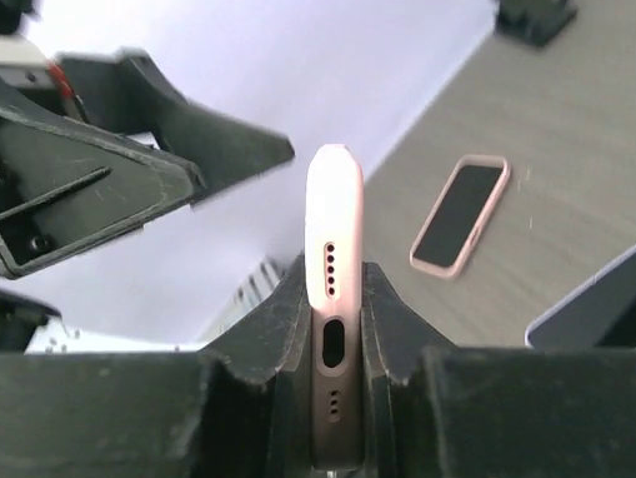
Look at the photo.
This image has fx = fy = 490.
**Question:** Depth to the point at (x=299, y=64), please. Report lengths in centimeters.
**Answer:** 70.8 centimeters

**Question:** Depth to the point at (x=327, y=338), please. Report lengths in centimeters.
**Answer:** 10.2 centimeters

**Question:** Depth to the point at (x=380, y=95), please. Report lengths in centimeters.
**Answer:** 77.3 centimeters

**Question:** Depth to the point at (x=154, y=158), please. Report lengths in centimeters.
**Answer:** 18.4 centimeters

